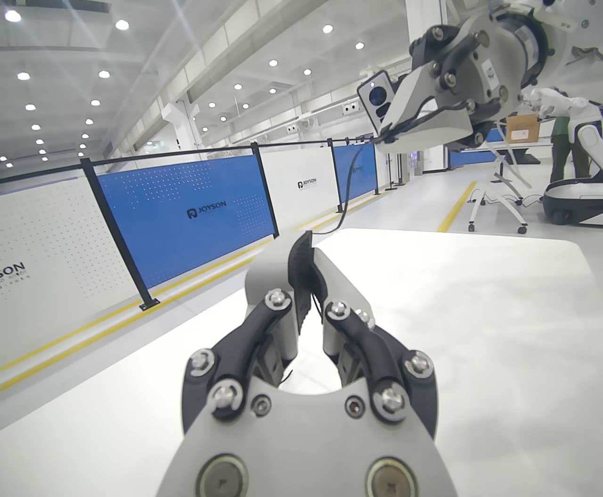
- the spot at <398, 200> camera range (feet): 11.6
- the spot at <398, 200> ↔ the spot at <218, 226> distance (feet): 8.9
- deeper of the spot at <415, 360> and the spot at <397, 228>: spot at <397, 228>
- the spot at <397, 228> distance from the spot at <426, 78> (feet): 7.9
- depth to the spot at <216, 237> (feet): 7.3
